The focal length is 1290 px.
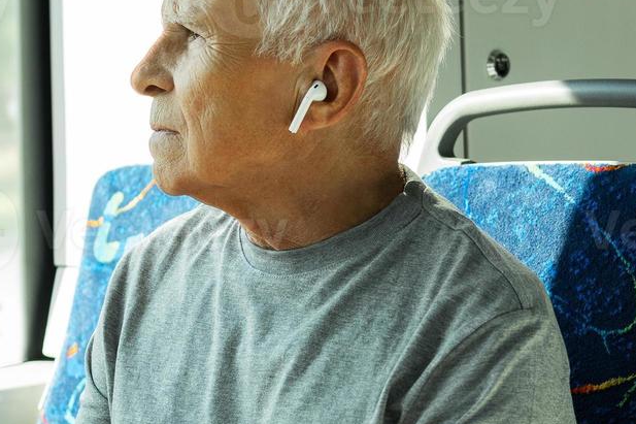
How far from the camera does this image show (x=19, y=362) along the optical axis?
7.27ft

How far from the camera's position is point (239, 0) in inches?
46.1

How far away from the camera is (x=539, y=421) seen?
101 cm

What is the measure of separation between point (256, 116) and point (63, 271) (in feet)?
3.66

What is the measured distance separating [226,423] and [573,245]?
40 centimetres

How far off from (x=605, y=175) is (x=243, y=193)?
0.37 meters

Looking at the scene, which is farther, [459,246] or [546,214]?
[546,214]

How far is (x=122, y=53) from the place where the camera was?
210 cm

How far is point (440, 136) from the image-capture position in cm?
156

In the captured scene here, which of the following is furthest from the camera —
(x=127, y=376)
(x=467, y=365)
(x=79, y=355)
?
(x=79, y=355)

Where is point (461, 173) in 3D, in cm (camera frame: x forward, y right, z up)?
(144, 16, 4)

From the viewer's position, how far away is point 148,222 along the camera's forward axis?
1735 mm

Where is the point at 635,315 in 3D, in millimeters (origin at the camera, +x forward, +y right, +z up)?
(1252, 309, -100)

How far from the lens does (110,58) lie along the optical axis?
2126 millimetres

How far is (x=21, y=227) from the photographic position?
2238 mm

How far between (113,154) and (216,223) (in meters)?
0.84

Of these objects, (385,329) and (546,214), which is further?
(546,214)

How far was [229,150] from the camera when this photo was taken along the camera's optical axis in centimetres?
117

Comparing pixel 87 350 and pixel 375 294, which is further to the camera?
pixel 87 350

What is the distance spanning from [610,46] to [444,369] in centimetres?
106

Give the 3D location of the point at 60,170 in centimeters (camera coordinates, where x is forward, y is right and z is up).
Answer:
(222, -44, 7)

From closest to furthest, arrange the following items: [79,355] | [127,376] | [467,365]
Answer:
[467,365]
[127,376]
[79,355]

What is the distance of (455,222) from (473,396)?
194 millimetres
